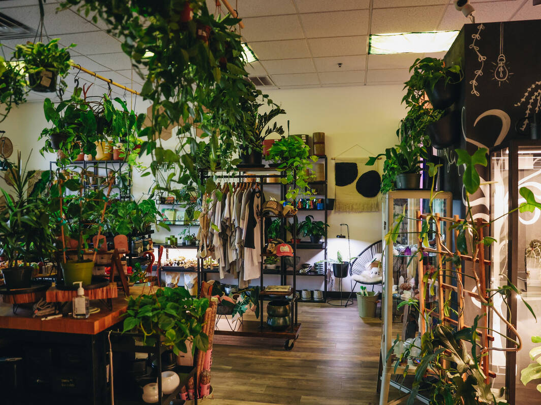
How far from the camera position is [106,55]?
4673mm

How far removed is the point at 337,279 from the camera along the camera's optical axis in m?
6.16

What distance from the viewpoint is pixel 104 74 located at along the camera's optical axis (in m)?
5.41

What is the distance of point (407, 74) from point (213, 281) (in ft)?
12.6

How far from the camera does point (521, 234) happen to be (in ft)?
7.79

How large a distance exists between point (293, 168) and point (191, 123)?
2.86 metres

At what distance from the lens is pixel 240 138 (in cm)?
227

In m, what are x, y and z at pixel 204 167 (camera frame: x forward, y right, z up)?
(3.97, -0.66, 0.35)

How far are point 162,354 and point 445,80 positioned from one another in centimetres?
256

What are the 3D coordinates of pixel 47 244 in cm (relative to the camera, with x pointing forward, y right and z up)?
(213, -119, -23)

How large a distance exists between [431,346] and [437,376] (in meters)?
0.26

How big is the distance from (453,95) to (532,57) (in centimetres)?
48

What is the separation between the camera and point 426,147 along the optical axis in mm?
2969

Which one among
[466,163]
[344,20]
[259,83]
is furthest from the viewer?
[259,83]

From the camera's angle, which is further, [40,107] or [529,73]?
[40,107]

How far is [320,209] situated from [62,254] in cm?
432

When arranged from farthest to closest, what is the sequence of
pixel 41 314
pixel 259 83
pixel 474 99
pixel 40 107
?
pixel 40 107, pixel 259 83, pixel 474 99, pixel 41 314

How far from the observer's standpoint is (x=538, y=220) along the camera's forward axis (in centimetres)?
235

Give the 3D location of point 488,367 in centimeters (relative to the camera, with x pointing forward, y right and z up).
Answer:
(222, 123, -93)

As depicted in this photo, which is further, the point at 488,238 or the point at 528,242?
the point at 528,242

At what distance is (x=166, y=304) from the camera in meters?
2.33

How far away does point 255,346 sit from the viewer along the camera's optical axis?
416cm

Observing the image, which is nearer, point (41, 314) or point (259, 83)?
point (41, 314)
